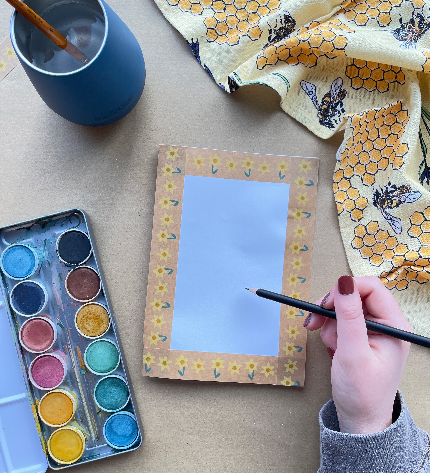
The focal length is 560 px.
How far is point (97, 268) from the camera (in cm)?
42.2
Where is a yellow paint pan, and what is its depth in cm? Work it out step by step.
Position in the image: (57, 407)
Edge pixels: (42, 421), (72, 394)
Size in pixels = √((72 − 42)² + (421 − 394)²) = 40 px
Real size ≈ 3.0 cm
Distance = focal length × real size ÷ size in pixels = 560 × 3.0 ÷ 40 = 42.0 cm
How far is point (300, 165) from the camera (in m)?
0.432
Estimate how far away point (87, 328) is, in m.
0.419
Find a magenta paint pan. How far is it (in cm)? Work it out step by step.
Position in the image: (38, 334)
Edge pixels: (20, 345), (54, 324)
Size in pixels = √((54 − 20)² + (345 − 324)²) = 40 px
Real size ≈ 3.0 cm
Distance = focal length × real size ÷ size in pixels = 560 × 3.0 ÷ 40 = 42.0 cm
